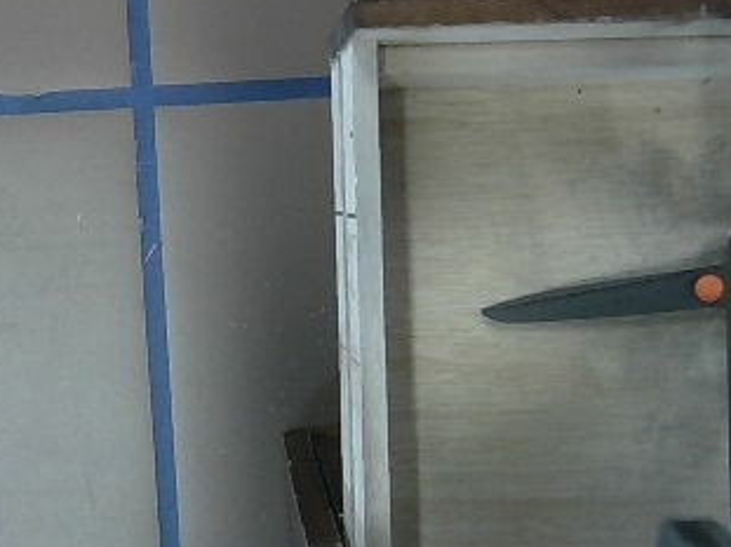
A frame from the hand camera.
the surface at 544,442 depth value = 41.6 centimeters
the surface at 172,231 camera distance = 51.3 centimeters
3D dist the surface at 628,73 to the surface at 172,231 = 21.8 centimeters
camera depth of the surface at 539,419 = 41.5 centimeters
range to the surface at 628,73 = 41.3 centimeters
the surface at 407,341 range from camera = 40.8 centimeters
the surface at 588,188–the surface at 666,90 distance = 4.6 centimeters
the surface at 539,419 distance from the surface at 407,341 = 5.7 centimeters
